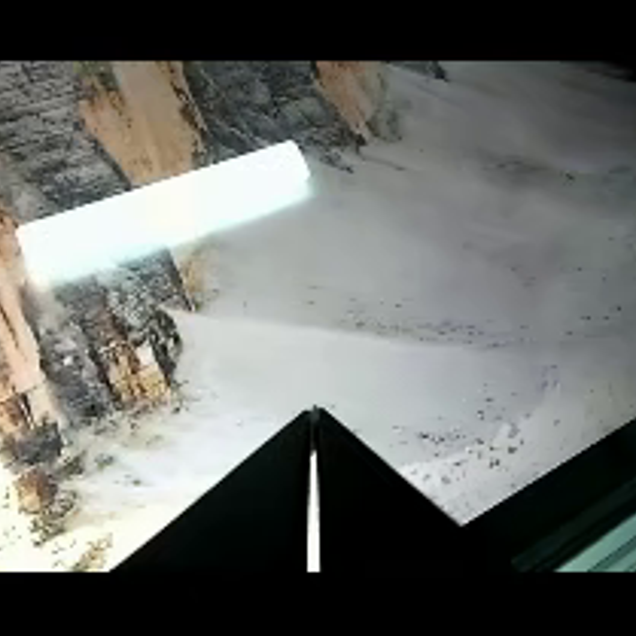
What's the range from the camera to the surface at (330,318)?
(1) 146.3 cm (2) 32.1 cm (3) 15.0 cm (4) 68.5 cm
4
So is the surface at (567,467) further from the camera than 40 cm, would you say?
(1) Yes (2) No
1
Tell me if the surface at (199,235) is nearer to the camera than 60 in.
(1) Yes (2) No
1
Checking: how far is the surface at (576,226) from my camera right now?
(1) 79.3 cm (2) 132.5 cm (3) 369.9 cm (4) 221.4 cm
1
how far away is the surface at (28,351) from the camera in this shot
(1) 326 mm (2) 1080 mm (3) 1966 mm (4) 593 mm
4
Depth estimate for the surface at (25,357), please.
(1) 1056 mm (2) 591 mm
2
